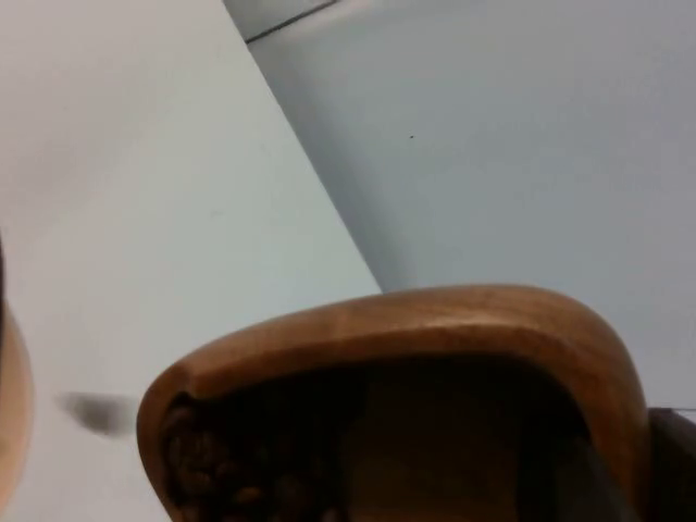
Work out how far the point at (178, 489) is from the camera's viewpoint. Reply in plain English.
The point at (178, 489) sits about 5.2 inches away.
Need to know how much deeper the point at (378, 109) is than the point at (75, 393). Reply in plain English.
5.1 inches more distance.
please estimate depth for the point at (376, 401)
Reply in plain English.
It's roughly 5.1 inches from the lens.
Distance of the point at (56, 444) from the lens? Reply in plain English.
It's roughly 14.3 inches from the lens.
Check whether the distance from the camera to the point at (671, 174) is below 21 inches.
Yes.
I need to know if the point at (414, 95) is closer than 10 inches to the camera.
No.
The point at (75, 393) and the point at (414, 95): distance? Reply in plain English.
About 11.8 inches, straight-line.
